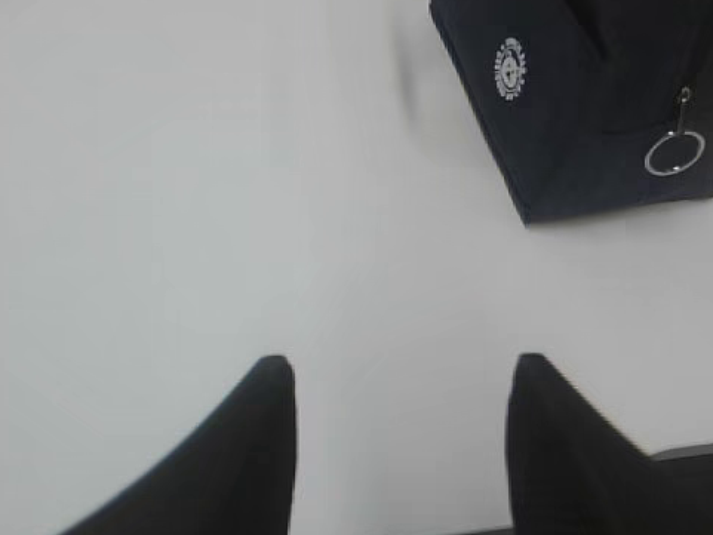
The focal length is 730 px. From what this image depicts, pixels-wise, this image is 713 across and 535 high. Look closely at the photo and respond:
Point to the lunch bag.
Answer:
[611,17]

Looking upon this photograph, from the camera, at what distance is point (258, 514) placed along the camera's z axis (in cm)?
9.7

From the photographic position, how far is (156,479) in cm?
8.5

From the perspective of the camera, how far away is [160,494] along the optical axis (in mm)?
81

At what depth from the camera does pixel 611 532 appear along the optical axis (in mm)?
72

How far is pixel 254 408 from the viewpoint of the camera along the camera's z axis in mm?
100

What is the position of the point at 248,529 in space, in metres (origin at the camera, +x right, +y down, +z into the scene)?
(-0.013, 0.032, 0.092)

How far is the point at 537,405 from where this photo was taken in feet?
0.33

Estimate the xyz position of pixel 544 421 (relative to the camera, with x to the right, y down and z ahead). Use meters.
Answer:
(0.025, 0.020, 0.096)

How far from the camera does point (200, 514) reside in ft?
0.25

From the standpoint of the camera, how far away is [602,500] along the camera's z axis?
78 millimetres

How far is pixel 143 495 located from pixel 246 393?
0.03m

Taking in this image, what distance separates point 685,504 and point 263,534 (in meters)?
0.05
